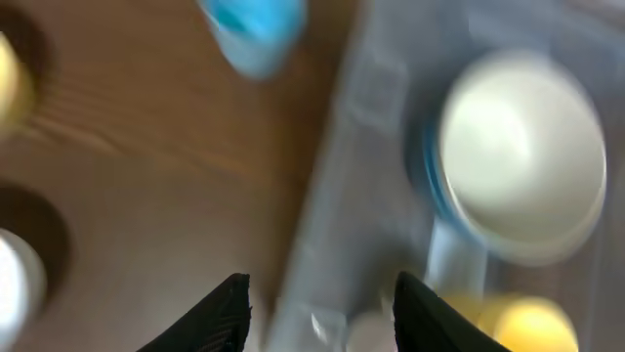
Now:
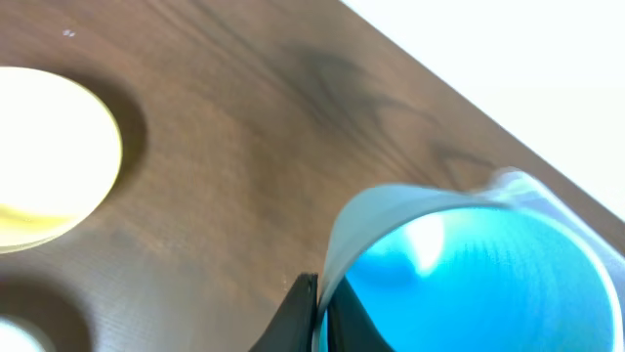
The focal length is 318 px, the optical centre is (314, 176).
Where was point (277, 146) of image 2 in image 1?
[187, 23]
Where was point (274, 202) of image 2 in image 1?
[200, 78]
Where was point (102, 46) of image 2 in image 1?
out of view
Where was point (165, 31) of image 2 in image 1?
out of view
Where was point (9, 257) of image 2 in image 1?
out of view
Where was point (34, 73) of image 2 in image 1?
out of view
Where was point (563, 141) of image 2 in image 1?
out of view
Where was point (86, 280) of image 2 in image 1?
[42, 183]
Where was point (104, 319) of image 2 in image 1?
[69, 212]
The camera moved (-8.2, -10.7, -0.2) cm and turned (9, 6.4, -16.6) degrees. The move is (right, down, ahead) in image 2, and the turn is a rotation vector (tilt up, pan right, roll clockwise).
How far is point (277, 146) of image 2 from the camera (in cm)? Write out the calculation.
In image 1: (187, 23)
Lens distortion: small
Without the rotation = (187, 23) rotated by (-9, -6.4, 16.6) degrees = (197, 42)
Disparity in y = 42 − 146 = -104 px
Pixels from centre = 42 − 176 = -134 px
Depth = (focal length × move down − pixels from centre × move ahead) ÷ disparity = (318 × (-10.7) − (-134) × (-0.2)) ÷ (-104) = (-3402.6 − 26.8) ÷ (-104) = -3429.4 ÷ (-104) = 33.0 cm
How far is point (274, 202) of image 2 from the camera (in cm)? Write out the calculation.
In image 1: (200, 78)
Lens distortion: small
Without the rotation = (200, 78) rotated by (-9, -6.4, 16.6) degrees = (191, 94)
Disparity in y = 94 − 202 = -108 px
Pixels from centre = 94 − 176 = -82 px
Depth = (focal length × move down − pixels from centre × move ahead) ÷ disparity = (318 × (-10.7) − (-82) × (-0.2)) ÷ (-108) = (-3402.6 − 16.4) ÷ (-108) = -3419 ÷ (-108) = 31.7 cm
